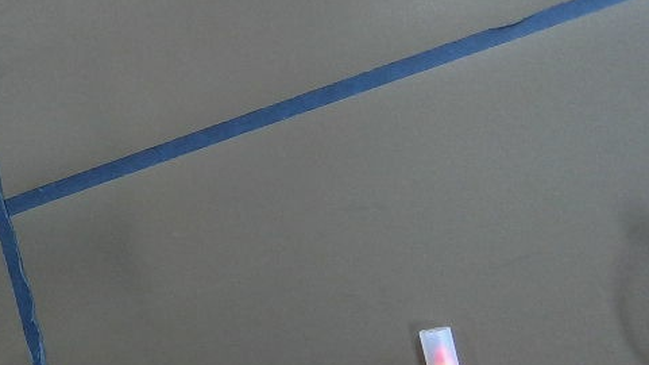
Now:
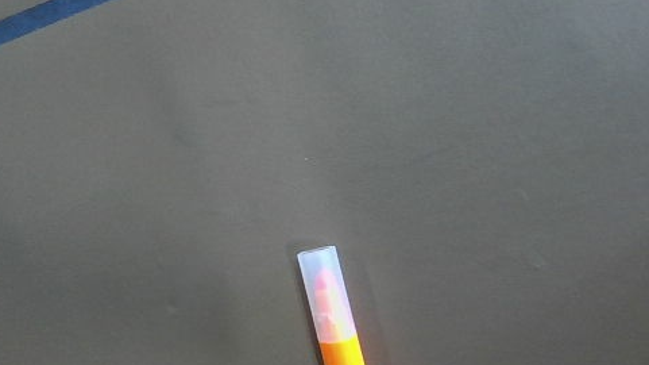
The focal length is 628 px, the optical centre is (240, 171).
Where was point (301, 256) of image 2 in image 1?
[422, 333]
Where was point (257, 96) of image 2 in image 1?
[386, 204]
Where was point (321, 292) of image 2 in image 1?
[440, 364]
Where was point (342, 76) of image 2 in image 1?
[454, 191]
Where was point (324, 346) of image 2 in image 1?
out of view
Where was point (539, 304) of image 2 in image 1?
out of view
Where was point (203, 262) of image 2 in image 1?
[340, 335]
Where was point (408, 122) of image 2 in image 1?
[507, 229]
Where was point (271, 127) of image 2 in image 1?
[397, 229]
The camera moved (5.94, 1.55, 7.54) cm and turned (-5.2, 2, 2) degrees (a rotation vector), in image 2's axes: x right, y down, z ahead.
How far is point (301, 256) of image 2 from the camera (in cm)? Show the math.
Match in image 1: (422, 333)
Lens distortion: small
Without the rotation = (422, 333) rotated by (5.2, -2, -2) degrees = (400, 266)
Disparity in x = 400 - 301 = 99 px
Pixels from centre = 400 - 240 = 160 px
Depth = (focal length × move right - pixels from centre × move ahead) / disparity = (628 × 5.94 - 160 × 7.54) / 99 = (3730.32 - 1206.4) / 99 = 2523.92 / 99 = 25.5 cm
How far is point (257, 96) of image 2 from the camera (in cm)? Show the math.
Match in image 1: (386, 204)
Lens distortion: small
Without the rotation = (386, 204) rotated by (5.2, -2, -2) degrees = (363, 142)
Disparity in x = 363 - 257 = 106 px
Pixels from centre = 363 - 240 = 123 px
Depth = (focal length × move right - pixels from centre × move ahead) / disparity = (628 × 5.94 - 123 × 7.54) / 106 = (3730.32 - 927.42) / 106 = 2802.9 / 106 = 26.4 cm
